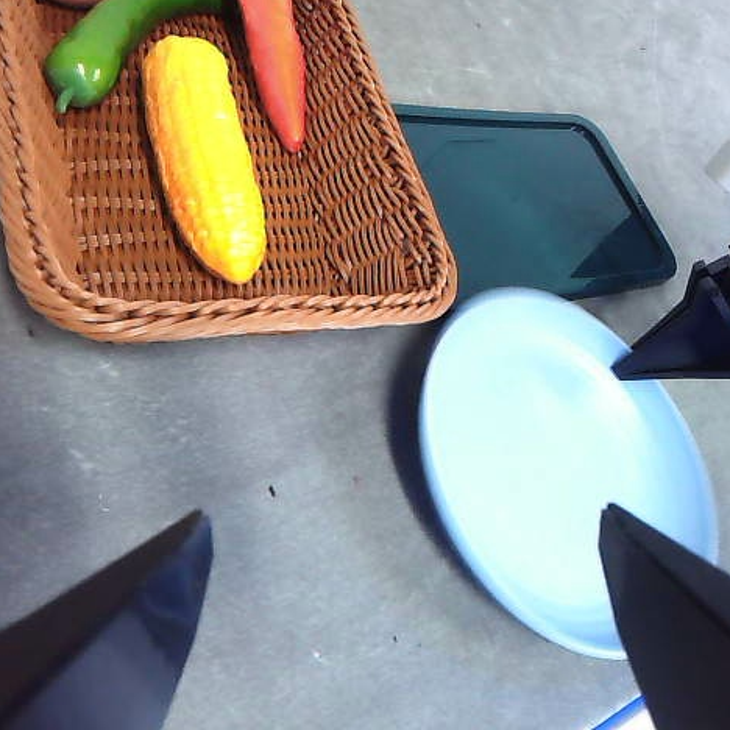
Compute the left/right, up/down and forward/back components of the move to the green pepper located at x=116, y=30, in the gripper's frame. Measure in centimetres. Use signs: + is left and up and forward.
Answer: (+14.9, +10.0, +29.2)
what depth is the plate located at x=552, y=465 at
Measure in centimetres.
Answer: 40.7
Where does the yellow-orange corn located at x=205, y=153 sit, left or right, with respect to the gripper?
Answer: left
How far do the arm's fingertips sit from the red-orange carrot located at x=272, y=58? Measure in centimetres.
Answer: 35.4
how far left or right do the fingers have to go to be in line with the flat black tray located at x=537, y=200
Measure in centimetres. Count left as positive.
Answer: -9.5
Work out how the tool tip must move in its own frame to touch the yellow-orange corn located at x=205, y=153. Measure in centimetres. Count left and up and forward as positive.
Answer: (+9.5, +4.4, +23.7)
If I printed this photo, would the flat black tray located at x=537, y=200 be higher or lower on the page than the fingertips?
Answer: higher
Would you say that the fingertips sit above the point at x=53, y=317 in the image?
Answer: no
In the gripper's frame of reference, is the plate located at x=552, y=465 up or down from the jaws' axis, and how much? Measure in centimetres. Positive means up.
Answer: -13.0
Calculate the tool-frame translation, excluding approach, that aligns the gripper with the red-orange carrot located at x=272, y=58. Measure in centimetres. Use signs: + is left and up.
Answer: (+7.8, +8.8)
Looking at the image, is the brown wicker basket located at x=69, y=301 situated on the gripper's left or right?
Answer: left
